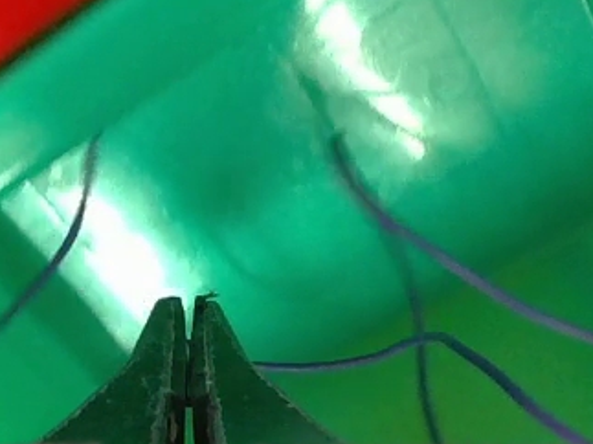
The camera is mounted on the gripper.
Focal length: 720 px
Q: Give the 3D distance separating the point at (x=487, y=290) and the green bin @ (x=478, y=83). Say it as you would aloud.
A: five centimetres
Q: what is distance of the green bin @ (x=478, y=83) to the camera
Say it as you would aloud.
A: sixteen centimetres
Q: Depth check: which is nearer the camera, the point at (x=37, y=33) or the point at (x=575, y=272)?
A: the point at (x=37, y=33)
